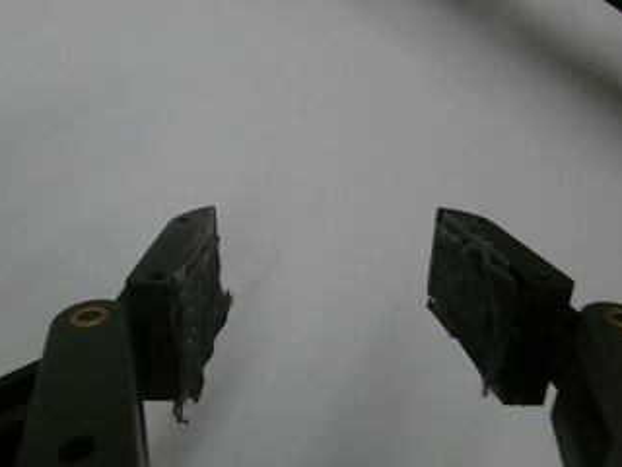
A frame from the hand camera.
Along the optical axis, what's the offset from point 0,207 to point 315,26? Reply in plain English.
From the viewpoint, point 315,26 is farther than point 0,207 by approximately 107 mm.
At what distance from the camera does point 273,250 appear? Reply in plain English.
Point 273,250 appears at a camera distance of 175 mm.
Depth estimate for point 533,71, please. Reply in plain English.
In camera coordinates, point 533,71 has a depth of 311 mm.
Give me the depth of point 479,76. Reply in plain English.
The camera is separated from point 479,76 by 284 mm.
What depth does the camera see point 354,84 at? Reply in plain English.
Point 354,84 has a depth from the camera of 239 mm.
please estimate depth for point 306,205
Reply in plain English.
The distance from the camera to point 306,205 is 190 mm.
